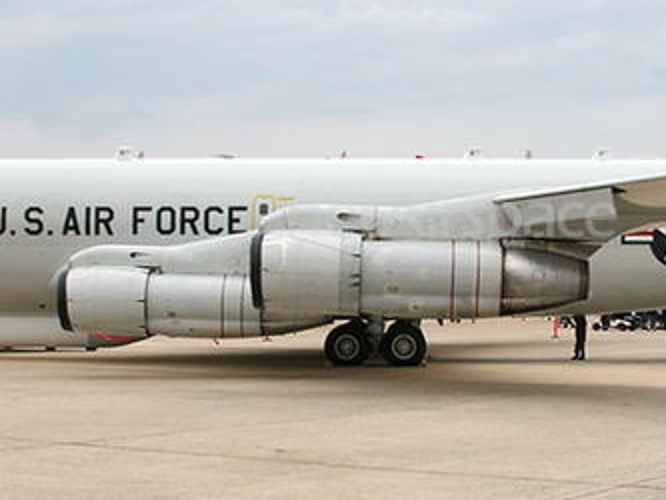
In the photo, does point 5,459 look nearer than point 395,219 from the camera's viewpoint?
Yes

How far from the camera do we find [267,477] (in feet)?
29.5

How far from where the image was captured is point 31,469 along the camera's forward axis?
30.9ft

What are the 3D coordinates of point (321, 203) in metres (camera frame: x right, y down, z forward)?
(-0.19, -0.82, 20.33)

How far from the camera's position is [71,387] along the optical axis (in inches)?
657

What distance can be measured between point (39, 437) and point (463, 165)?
1112 centimetres

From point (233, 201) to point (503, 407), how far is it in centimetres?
813

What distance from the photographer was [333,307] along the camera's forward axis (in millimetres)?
16533

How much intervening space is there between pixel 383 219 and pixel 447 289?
5.78 feet

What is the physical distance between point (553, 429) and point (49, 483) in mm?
5300

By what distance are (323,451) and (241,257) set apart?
25.3 ft

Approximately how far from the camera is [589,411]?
13.5 m

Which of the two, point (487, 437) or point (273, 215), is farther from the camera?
point (273, 215)

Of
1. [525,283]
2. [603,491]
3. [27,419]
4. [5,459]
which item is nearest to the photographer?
[603,491]

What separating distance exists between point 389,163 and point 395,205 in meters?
0.93

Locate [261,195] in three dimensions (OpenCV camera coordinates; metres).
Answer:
(-1.24, -0.97, 20.58)

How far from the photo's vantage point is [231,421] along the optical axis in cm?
1274

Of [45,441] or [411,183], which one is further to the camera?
[411,183]

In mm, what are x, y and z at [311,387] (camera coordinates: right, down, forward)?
(-289, 1932, 16531)

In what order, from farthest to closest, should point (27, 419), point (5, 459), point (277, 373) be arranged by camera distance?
1. point (277, 373)
2. point (27, 419)
3. point (5, 459)

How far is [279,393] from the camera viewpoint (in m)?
15.8

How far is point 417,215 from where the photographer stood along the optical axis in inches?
675

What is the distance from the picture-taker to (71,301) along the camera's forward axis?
18.1 m
